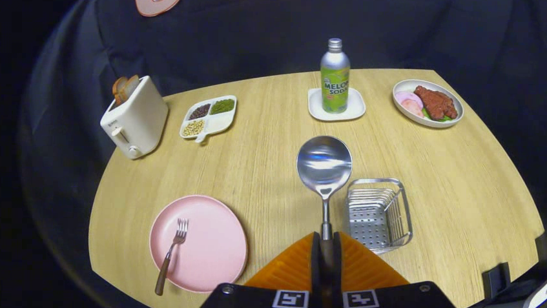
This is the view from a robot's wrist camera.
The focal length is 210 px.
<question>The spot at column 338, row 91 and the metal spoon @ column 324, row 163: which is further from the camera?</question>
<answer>The spot at column 338, row 91 is the more distant one.</answer>
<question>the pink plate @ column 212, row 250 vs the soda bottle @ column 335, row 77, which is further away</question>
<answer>The soda bottle is more distant.</answer>
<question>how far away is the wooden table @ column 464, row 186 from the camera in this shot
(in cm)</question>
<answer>About 26.5 centimeters from the camera.</answer>
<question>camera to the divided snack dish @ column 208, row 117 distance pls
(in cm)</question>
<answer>The depth is 53.6 centimeters.</answer>
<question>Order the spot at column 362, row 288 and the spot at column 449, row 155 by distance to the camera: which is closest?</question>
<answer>The spot at column 362, row 288, I think.</answer>
